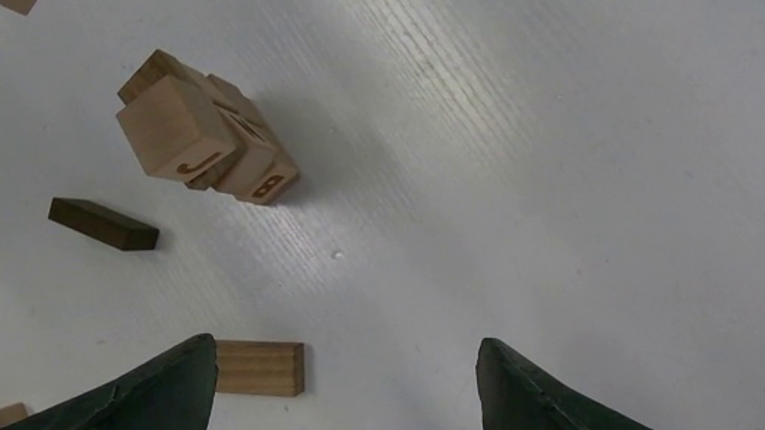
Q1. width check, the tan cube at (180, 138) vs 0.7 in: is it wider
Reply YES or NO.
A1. YES

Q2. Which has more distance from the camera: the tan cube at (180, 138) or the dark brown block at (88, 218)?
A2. The dark brown block

